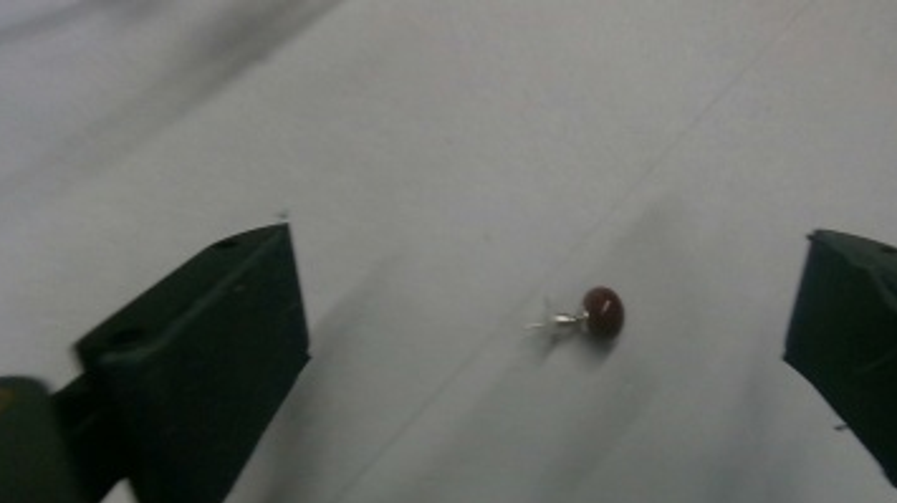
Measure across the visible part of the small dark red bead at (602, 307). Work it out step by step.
Physical span ≈ 1.1 cm
Edges: (602, 286), (602, 337)
Span in pixels = 337 − 286 = 51 px
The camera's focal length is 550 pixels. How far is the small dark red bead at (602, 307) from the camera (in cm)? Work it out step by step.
Distance = focal length × physical span / span in pixels = 550 × 1.1 / 51 = 11.9 cm
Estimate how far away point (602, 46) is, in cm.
14.1
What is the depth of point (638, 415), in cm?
11.3
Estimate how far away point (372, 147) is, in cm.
12.3
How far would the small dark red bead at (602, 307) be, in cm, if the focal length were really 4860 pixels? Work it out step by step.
Distance = focal length × physical span / span in pixels = 4860 × 1.1 / 51 = 104.8 cm
